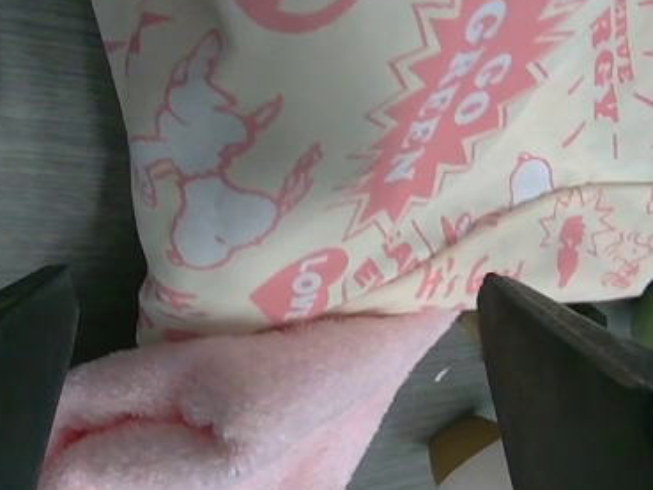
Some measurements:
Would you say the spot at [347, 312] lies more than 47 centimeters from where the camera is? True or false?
False.
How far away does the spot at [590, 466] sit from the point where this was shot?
9.8 centimeters.
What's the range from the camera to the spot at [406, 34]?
12.7 centimeters.
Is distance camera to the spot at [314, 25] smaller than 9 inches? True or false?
True.
